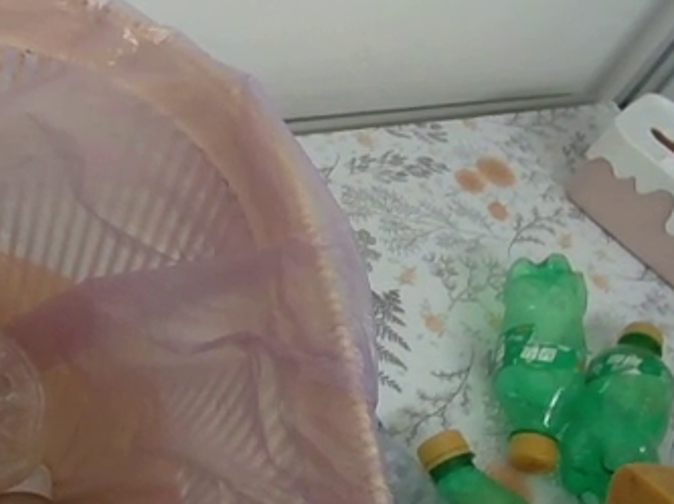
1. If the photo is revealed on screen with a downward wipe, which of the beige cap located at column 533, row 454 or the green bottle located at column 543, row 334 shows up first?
the green bottle
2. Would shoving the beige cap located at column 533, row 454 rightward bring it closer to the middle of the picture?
no
